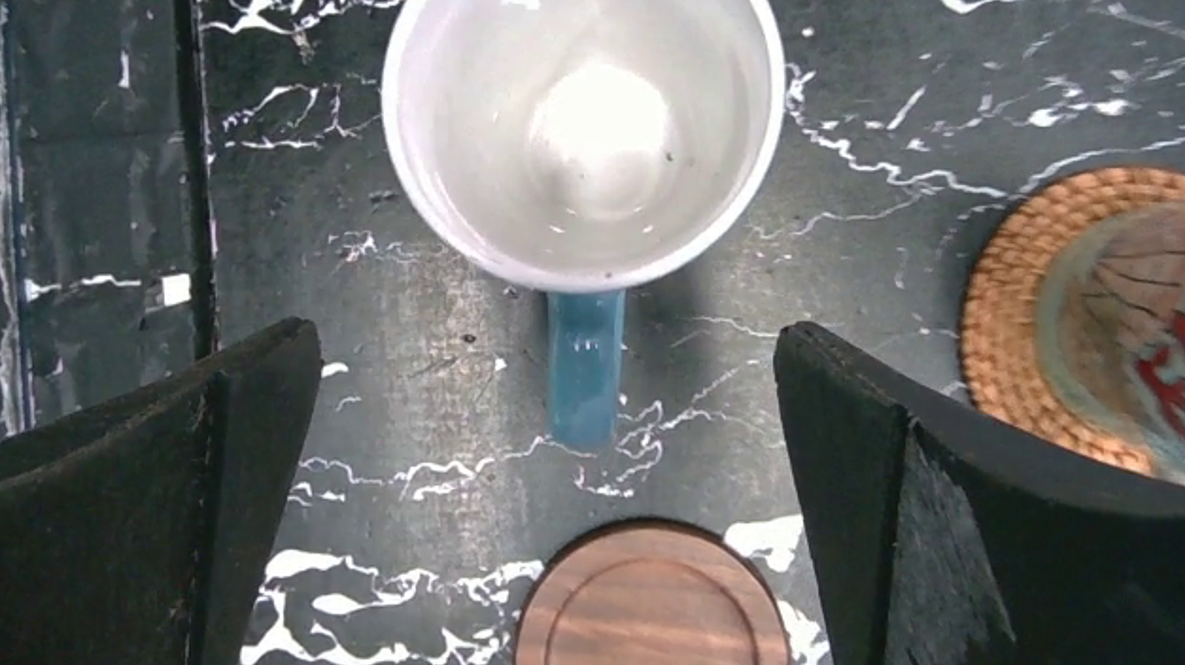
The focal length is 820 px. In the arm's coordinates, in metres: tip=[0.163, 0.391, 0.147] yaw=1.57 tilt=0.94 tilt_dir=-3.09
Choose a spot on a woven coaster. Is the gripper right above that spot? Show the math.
Woven coaster: at (1104, 193)
Where the gripper would land: (581, 319)
Gap right in the picture ≈ 0.168 m
Gap up in the picture ≈ 0.039 m
Picture right, in the arm's axes = (cos(yaw), sin(yaw)) = (cos(1.57), sin(1.57)) = (0.001, 1.000)
Picture up, in the arm's axes = (-sin(yaw), cos(yaw)) = (-1.000, 0.001)
Move = gap right · picture right + gap up · picture up = 0.168 · (0.001, 1.000) + 0.039 · (-1.000, 0.001) = (-0.039, 0.168) m
New position = tip + move = (0.163, 0.391) + (-0.039, 0.168) = (0.124, 0.559) m
Length of the move = √((-0.039)² + 0.168²) = 0.172 m
Lined up (within 0.02 m)? 0.172 ≥ 0.02, so no
